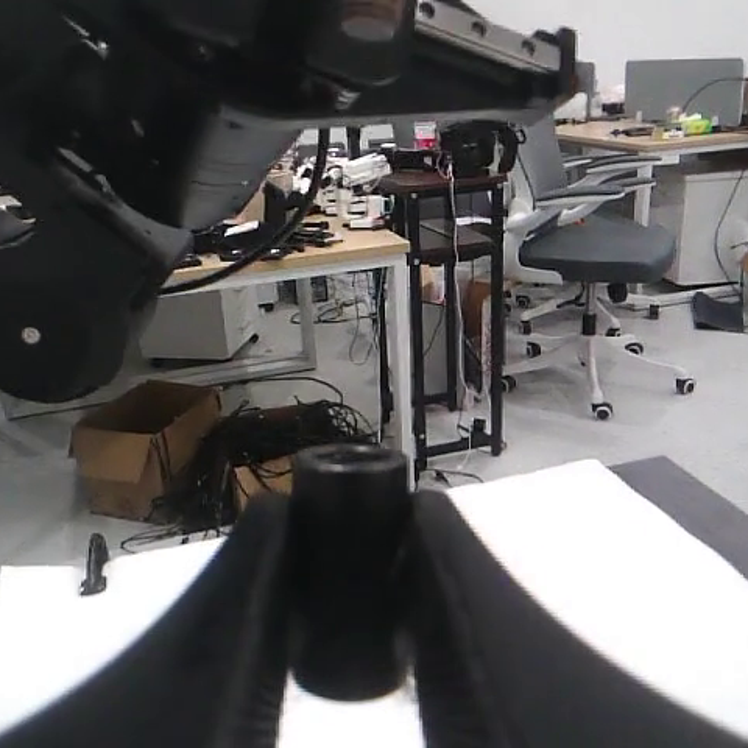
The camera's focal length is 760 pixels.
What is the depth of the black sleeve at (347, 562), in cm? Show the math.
True size ~ 3.4 cm
Edges: (342, 700), (352, 445)
Size in the image = sqrt((352 - 342)**2 + (700 - 445)**2) = 255 px
Depth = focal length * true size / size in the image = 760 * 3.4 / 255 = 10.1 cm
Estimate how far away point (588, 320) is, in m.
2.792
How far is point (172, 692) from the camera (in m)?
0.068
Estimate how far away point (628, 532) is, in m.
0.696
